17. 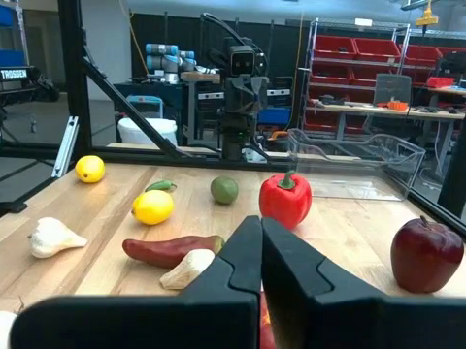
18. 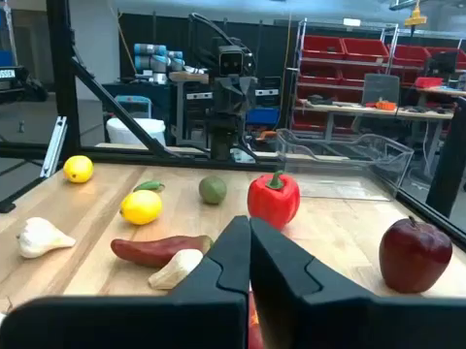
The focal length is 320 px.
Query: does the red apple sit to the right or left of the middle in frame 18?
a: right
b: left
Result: a
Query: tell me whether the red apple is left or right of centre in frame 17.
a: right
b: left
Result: a
